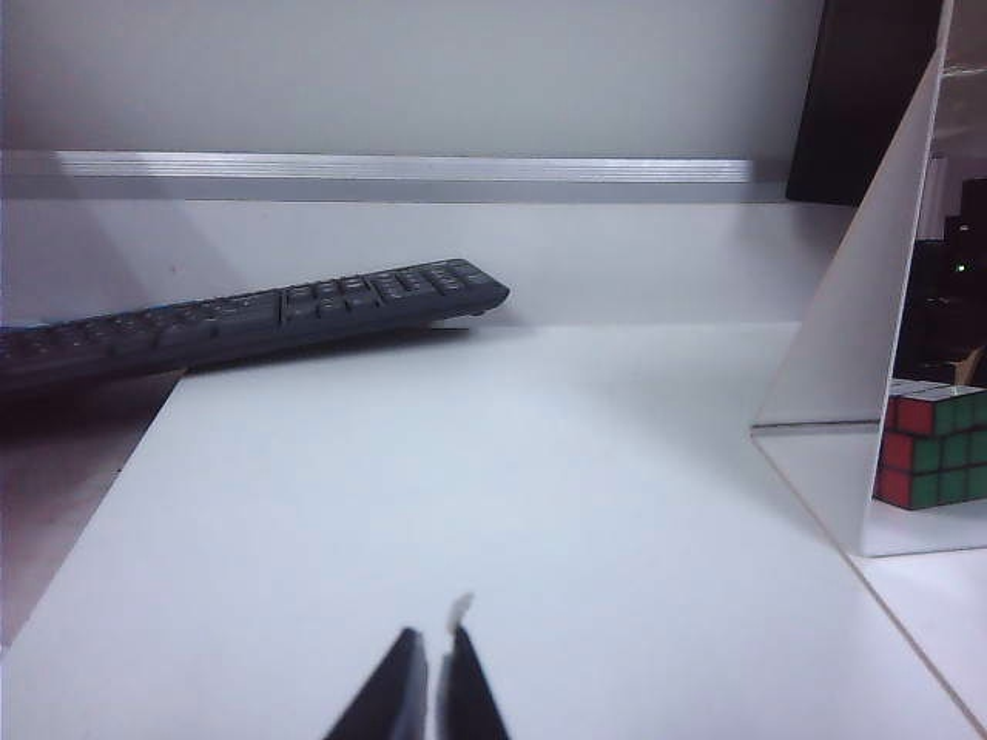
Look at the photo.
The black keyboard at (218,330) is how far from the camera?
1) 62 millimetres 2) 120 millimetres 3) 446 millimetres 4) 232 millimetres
3
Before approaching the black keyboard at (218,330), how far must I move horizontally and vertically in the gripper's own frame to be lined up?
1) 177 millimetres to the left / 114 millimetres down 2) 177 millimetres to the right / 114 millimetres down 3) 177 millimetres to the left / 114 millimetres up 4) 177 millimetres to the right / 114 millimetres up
1
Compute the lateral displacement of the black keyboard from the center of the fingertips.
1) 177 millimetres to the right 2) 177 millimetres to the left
2
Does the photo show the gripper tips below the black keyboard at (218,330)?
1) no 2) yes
2
